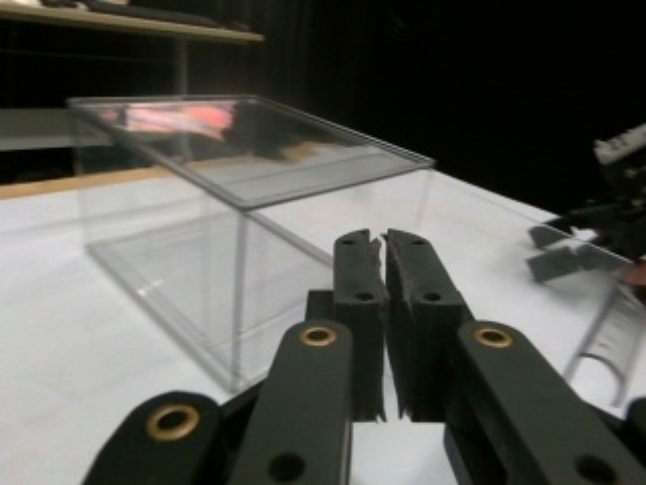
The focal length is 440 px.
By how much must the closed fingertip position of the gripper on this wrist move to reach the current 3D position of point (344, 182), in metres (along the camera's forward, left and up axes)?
(0.110, 0.002, 0.038)

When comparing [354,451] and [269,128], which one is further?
[269,128]

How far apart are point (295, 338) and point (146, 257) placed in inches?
8.99

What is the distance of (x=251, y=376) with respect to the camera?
0.25 m

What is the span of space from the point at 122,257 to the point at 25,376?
0.09 metres

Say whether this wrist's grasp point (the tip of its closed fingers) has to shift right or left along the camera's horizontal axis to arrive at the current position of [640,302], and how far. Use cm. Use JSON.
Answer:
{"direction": "right", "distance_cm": 27.5}

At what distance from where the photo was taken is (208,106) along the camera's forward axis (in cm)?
38.5

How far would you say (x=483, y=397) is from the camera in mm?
61

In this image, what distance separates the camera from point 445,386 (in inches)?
3.14

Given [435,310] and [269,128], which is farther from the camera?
[269,128]

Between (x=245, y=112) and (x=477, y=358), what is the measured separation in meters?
0.37

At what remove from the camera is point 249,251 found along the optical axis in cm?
21.4

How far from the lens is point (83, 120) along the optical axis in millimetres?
288

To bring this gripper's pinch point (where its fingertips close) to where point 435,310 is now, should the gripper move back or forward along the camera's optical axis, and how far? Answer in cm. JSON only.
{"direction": "back", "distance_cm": 3.6}

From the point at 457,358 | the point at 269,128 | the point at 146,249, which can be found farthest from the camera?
the point at 269,128

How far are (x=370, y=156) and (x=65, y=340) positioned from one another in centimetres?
22.3

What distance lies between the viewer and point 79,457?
0.20 metres

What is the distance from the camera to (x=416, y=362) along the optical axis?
0.08 meters

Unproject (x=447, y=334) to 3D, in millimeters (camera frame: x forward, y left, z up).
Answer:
(78, -22, -16)

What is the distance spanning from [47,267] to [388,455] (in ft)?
0.86

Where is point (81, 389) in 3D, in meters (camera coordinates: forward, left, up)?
(0.228, 0.124, -0.076)

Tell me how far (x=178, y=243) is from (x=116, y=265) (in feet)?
0.31

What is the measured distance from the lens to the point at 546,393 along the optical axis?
0.06m

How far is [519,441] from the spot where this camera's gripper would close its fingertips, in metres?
0.07

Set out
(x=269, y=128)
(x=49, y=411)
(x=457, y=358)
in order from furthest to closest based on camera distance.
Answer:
(x=269, y=128) > (x=49, y=411) > (x=457, y=358)

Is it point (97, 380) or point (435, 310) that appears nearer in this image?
point (435, 310)

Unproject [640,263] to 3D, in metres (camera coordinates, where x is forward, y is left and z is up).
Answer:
(0.354, -0.264, -0.018)
